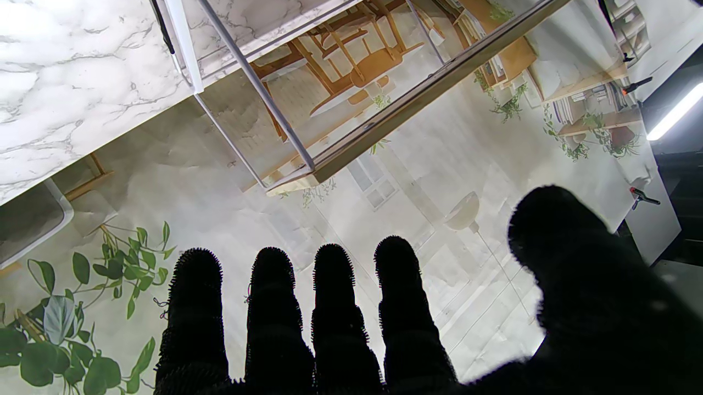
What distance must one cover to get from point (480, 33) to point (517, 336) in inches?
36.54

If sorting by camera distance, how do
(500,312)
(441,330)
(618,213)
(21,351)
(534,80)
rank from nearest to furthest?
(21,351)
(441,330)
(500,312)
(534,80)
(618,213)

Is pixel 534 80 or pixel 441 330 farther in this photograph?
pixel 534 80

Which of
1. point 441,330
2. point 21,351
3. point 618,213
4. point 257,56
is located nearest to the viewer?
point 257,56

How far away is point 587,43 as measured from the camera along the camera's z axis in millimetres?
1121

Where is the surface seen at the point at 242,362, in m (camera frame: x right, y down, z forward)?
(-0.207, 0.331, 0.608)

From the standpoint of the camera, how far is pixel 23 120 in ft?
0.862

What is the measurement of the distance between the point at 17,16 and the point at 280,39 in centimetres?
32.8

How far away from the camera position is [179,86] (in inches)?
15.70

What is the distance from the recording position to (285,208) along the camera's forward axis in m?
0.654

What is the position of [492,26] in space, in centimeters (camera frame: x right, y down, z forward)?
(48.1, -56.3, 96.4)

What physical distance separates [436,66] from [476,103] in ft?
0.594

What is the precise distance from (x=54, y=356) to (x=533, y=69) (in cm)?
145.6

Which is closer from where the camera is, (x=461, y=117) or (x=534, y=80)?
(x=461, y=117)

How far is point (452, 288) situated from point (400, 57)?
63.5 centimetres

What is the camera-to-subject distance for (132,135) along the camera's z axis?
0.585 meters

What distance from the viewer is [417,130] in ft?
2.725

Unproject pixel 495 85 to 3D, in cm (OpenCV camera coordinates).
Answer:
(48.4, -37.0, 95.9)

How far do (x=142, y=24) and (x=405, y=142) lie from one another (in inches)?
25.50

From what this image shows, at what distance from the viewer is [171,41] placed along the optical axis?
0.296 metres

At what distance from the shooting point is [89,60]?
25.0 centimetres

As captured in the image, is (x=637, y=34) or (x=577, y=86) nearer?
(x=577, y=86)

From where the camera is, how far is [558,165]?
3.365 feet
